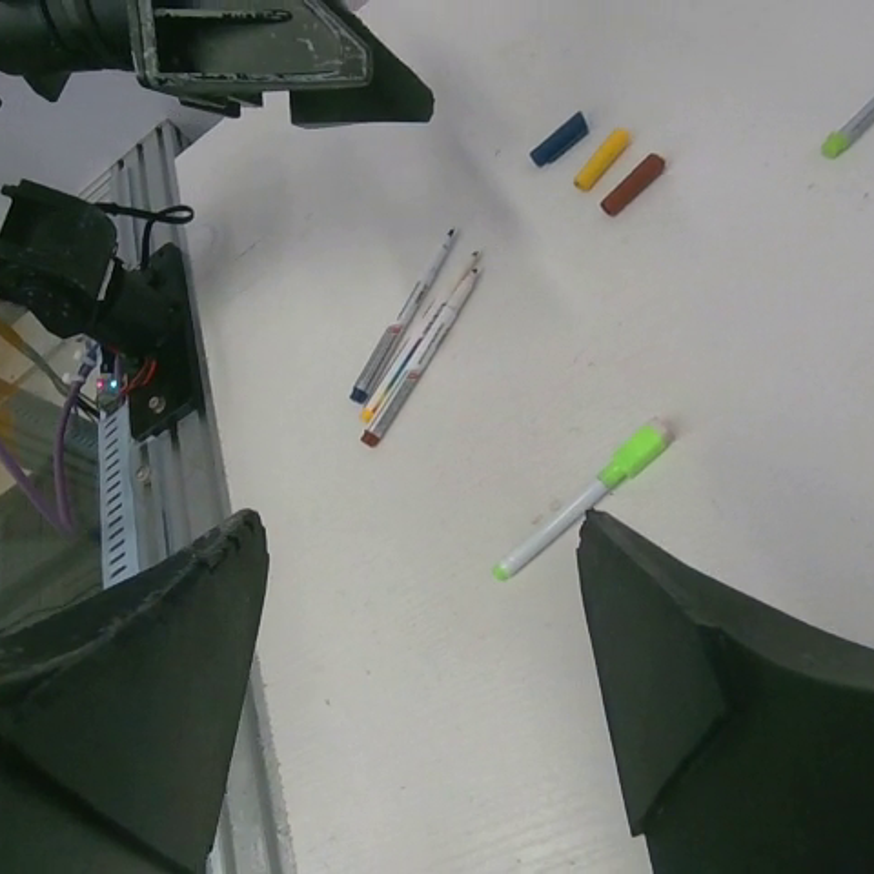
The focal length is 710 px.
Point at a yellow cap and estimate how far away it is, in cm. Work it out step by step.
Position in the image: (616, 144)
Opposite edges: (578, 188), (626, 131)
Apparent span = sqrt((626 - 578)^2 + (188 - 131)^2) = 75 px
Actual span ≈ 4.5 cm
Depth = focal length * actual span / apparent span = 710 * 4.5 / 75 = 42.6 cm
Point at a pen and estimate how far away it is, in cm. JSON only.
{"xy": [374, 372], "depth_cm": 45.8}
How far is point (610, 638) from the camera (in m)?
0.12
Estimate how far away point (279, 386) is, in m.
0.51
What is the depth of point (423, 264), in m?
0.48
